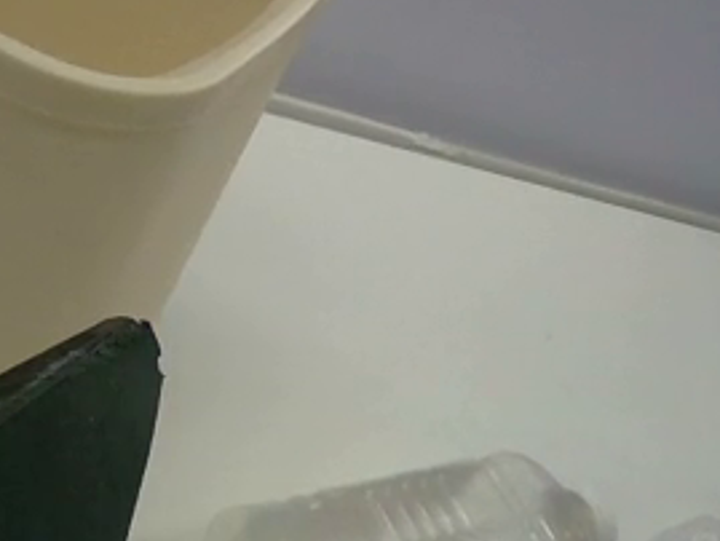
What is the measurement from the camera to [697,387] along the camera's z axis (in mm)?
784

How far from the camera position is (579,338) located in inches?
30.13

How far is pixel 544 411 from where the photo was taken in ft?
2.260

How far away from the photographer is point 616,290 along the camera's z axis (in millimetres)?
839

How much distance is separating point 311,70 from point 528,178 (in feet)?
0.716

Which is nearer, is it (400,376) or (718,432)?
(400,376)

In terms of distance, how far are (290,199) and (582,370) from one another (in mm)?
240

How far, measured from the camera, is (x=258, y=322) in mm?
642

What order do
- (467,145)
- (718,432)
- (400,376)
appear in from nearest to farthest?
1. (400,376)
2. (718,432)
3. (467,145)

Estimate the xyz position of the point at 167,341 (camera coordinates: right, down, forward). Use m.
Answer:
(-0.105, 0.039, 0.602)

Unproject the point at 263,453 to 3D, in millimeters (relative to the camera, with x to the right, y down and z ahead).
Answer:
(-49, 97, 571)

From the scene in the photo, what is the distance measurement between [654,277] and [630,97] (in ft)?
0.532

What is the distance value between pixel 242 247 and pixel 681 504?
1.088 feet

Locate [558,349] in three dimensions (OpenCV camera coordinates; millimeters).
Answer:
(143, 57, 746)

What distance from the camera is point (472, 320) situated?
2.394 ft

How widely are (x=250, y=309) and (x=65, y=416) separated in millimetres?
526

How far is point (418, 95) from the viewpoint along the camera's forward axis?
34.44 inches

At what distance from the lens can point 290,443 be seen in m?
0.583

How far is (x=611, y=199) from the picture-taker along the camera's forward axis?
0.957m

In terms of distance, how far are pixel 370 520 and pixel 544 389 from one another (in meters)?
0.262

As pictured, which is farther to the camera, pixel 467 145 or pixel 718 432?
pixel 467 145

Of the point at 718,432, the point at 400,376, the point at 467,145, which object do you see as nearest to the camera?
the point at 400,376
